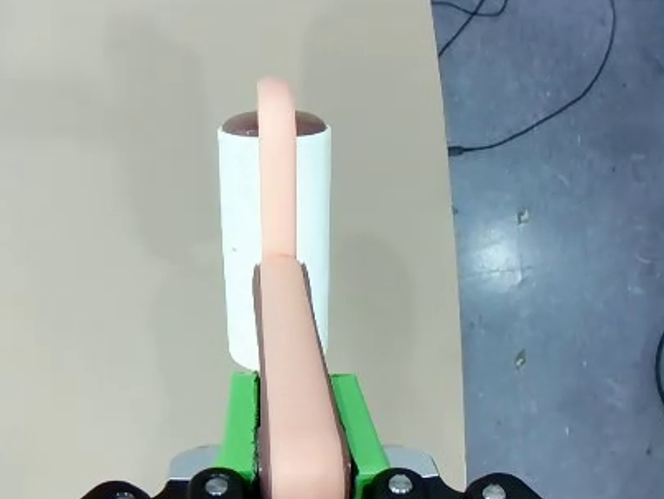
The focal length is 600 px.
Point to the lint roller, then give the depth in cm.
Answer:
(272,241), 18.3 cm

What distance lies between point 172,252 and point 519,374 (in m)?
1.142

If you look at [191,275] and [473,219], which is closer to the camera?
[191,275]

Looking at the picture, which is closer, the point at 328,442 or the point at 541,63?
the point at 328,442

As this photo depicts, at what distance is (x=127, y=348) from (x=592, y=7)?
1.237m

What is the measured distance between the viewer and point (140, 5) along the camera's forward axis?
0.336 meters

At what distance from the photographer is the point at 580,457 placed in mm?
1386

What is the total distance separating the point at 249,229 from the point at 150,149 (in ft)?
0.575

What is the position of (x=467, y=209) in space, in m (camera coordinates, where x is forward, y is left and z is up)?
(1.251, -0.288, 0.084)

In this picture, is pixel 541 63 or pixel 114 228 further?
pixel 541 63

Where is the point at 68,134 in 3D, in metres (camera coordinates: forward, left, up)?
(0.348, 0.166, 0.073)

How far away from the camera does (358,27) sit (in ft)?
1.135

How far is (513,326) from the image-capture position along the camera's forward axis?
4.283ft

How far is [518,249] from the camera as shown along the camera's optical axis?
50.12 inches

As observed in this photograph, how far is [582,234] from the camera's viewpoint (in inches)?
50.17

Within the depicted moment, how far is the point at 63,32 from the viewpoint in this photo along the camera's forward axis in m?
0.335

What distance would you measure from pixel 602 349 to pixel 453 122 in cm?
65.5

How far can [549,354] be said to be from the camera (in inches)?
52.18
